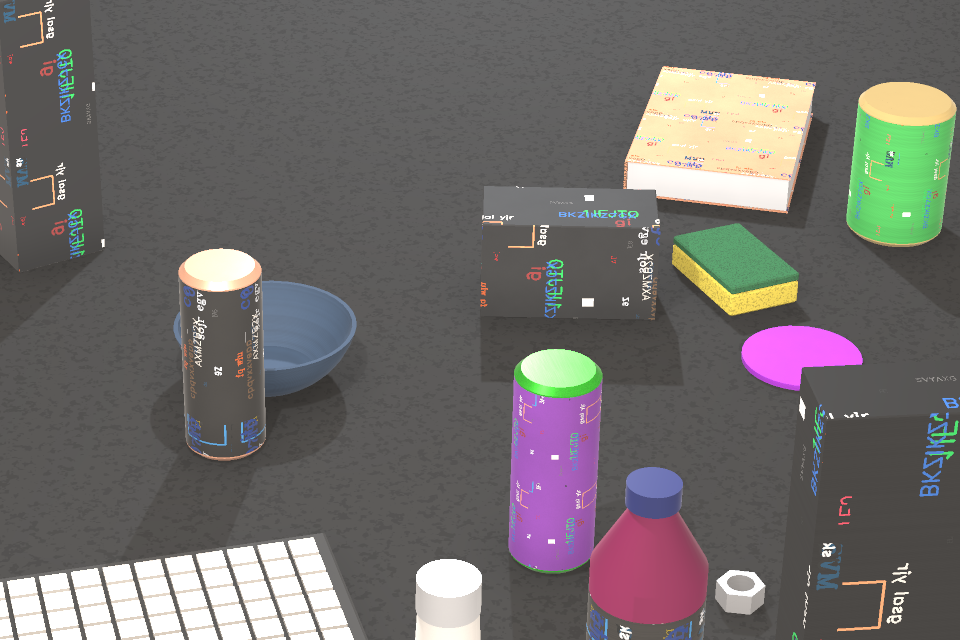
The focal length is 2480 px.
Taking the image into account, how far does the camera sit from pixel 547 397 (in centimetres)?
146.3

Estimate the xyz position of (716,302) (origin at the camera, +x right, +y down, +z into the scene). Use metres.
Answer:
(0.174, -0.013, 1.829)

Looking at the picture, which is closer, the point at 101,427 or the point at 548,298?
the point at 101,427

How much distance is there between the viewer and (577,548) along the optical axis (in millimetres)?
1521

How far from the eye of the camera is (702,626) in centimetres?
134.3

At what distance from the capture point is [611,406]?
170.3 cm

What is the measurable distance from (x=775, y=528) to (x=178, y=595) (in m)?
0.38

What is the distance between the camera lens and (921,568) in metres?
1.34

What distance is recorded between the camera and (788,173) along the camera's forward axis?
1958 mm

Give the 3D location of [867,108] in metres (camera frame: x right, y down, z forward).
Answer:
(0.294, -0.160, 1.881)

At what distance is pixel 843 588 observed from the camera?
52.85 inches

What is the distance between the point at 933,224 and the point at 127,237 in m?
0.62

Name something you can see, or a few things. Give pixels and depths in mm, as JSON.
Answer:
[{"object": "box", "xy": [569, 253], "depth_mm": 1781}, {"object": "sponge", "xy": [735, 269], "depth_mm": 1828}]

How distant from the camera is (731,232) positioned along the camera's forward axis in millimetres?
1879

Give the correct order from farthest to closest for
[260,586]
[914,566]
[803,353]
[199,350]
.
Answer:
[803,353]
[199,350]
[260,586]
[914,566]

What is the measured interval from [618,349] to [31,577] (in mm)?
482

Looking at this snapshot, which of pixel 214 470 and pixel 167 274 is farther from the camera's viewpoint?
pixel 167 274

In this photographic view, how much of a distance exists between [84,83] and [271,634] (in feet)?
1.78
